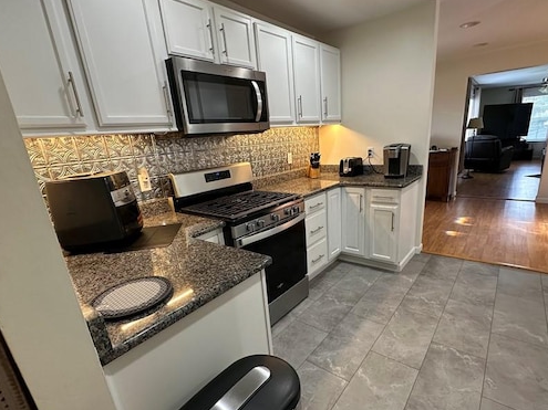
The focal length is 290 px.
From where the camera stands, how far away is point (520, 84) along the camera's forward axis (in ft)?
29.2

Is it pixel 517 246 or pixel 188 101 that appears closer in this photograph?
pixel 188 101

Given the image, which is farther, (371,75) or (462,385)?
(371,75)

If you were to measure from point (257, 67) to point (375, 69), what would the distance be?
134 cm

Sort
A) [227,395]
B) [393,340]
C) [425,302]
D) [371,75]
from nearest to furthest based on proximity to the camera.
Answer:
[227,395] < [393,340] < [425,302] < [371,75]

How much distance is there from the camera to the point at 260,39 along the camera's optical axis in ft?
7.35

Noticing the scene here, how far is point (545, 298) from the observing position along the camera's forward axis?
2123 millimetres

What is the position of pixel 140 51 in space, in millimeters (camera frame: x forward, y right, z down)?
(1617, -689, -790)

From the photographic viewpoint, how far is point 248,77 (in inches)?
81.5

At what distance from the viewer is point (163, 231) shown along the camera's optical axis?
160cm

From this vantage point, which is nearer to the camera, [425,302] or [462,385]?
[462,385]

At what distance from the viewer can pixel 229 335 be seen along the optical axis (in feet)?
3.36

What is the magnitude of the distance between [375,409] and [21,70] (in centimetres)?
219

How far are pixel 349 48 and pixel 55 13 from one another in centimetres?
252

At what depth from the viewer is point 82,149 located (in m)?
1.69

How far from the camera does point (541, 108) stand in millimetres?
9346

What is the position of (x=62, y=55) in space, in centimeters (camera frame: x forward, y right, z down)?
(136, -91, -64)

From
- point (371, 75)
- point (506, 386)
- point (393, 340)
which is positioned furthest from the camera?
point (371, 75)

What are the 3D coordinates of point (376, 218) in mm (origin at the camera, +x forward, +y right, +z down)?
(2709, 984, 135)

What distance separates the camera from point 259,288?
1.13m

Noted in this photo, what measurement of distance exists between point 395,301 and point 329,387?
1.04 meters

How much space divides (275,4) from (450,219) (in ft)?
11.5

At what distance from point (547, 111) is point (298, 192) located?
38.1ft
